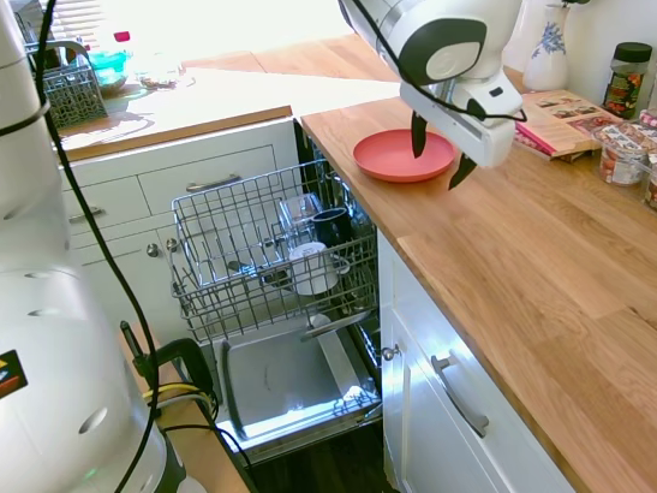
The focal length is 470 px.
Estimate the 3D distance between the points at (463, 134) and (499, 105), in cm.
8.0
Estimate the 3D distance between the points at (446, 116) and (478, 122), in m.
0.071
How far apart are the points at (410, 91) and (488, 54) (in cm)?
16.7
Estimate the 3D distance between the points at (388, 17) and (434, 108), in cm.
20.2
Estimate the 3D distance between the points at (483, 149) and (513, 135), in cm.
4.2
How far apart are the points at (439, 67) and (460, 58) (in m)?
0.027
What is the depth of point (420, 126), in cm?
73.7
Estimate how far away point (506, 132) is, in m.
0.606
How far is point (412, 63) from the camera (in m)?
0.502
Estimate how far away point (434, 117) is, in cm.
68.8
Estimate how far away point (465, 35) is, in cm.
49.4
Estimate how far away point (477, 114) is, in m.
0.592
